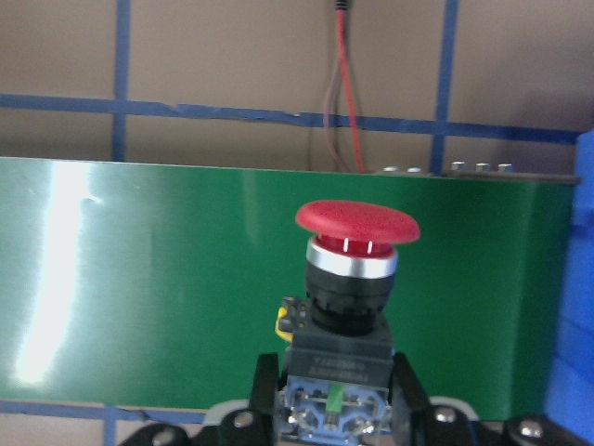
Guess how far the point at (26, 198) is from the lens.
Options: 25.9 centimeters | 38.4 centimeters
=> 25.9 centimeters
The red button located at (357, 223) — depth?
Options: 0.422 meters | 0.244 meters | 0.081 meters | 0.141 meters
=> 0.141 meters
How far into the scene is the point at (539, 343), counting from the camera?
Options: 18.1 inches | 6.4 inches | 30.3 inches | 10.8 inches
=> 10.8 inches
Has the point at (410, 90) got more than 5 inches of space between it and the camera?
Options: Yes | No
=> Yes
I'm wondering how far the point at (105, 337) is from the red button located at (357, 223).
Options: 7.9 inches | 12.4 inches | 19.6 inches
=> 7.9 inches
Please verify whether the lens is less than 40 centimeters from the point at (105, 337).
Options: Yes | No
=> Yes
